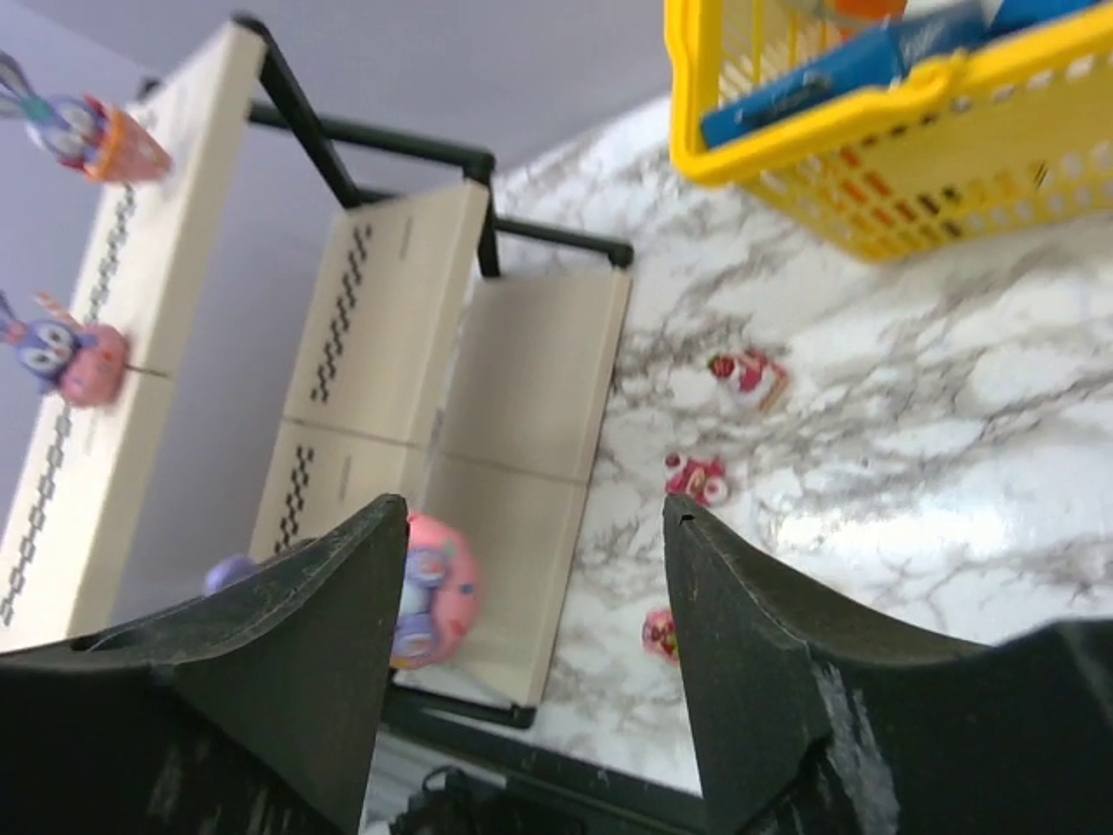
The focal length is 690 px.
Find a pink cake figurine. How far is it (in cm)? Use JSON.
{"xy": [693, 477], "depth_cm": 58.6}
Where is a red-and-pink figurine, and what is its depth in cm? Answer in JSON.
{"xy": [75, 360], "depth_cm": 41.3}
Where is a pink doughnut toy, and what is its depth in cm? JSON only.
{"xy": [439, 607], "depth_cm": 25.2}
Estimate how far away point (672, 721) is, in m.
0.60
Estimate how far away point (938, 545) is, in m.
0.49
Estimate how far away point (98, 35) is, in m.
0.74
